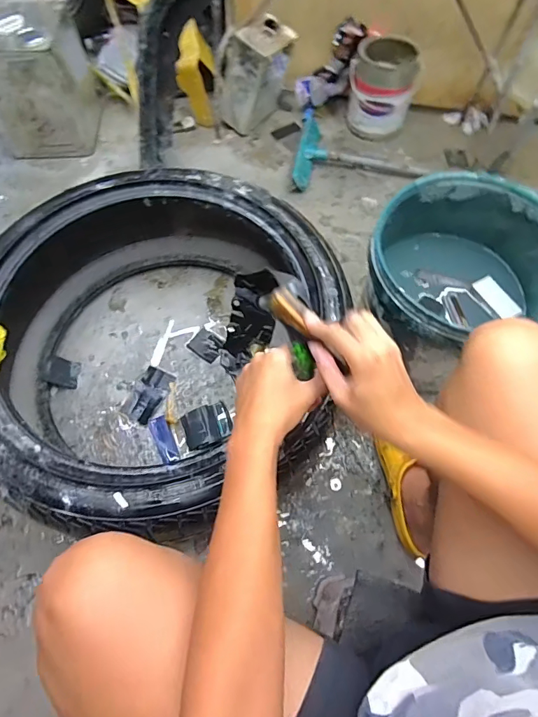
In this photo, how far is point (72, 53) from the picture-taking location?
1.076m

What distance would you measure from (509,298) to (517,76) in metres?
0.591

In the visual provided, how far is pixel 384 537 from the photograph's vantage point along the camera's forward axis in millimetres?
793

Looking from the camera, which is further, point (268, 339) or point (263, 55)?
point (263, 55)

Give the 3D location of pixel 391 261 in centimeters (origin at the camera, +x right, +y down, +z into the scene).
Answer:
(23.9, -19.0, 83.0)

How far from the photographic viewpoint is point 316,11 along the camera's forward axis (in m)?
1.130

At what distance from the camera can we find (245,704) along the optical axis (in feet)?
0.938

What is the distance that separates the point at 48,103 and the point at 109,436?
903 millimetres

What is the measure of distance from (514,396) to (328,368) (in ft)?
0.587

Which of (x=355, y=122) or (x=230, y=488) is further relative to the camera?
(x=355, y=122)

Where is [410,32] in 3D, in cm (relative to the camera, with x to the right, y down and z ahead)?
(38.8, -89.1, 113.0)

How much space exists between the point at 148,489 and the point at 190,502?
58 mm

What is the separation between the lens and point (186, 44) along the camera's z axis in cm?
111.9

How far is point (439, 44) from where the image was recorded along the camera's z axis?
1147 millimetres

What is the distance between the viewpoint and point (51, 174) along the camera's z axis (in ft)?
3.815

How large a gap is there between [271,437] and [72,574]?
0.201 metres

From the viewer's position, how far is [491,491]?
35.6 centimetres

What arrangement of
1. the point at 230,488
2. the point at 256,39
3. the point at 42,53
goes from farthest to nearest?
the point at 256,39
the point at 42,53
the point at 230,488

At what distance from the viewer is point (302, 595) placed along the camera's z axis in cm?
73.8

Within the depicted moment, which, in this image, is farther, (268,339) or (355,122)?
(355,122)

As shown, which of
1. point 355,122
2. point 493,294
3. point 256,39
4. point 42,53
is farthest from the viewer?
point 355,122

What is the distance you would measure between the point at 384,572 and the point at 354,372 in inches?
20.89

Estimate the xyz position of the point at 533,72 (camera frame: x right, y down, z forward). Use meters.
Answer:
(0.601, -0.651, 0.956)
